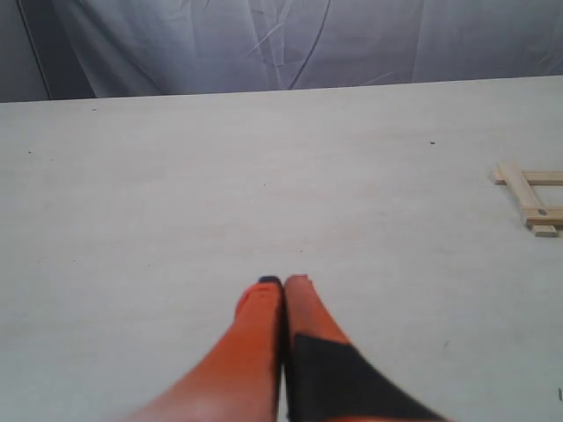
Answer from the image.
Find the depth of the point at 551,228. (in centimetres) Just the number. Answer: 39.3
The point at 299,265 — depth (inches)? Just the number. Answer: 14.2
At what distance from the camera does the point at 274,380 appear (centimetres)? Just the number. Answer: 7.3
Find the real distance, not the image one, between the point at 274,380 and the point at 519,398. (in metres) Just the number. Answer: 0.263
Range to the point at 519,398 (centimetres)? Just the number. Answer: 26.8
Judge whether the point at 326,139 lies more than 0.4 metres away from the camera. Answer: yep
